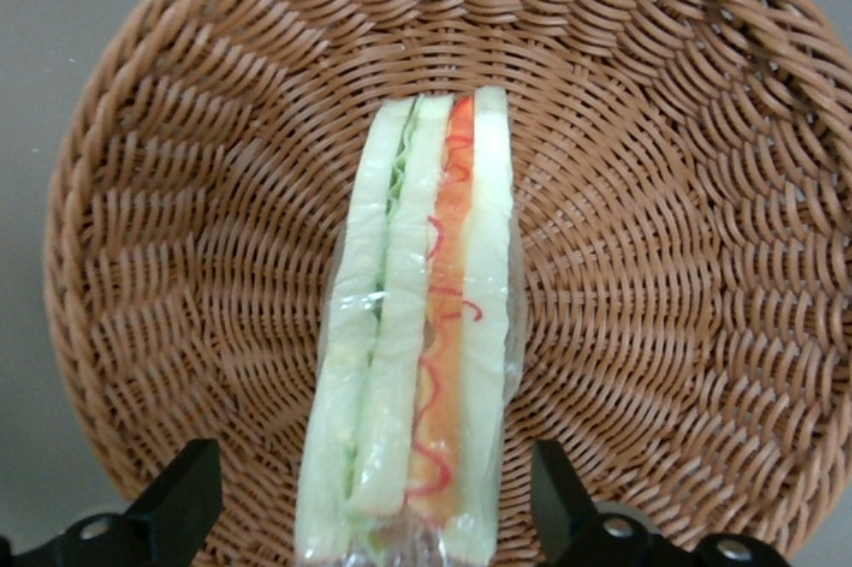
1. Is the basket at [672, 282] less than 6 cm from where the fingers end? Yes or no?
no
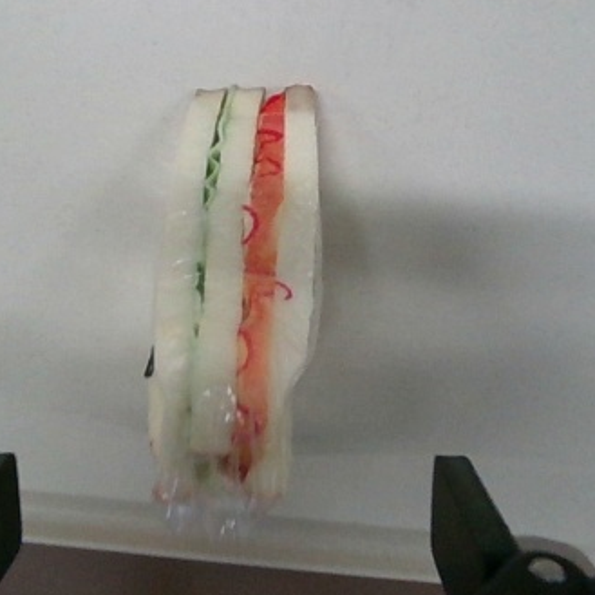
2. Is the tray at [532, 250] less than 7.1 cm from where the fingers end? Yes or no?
no
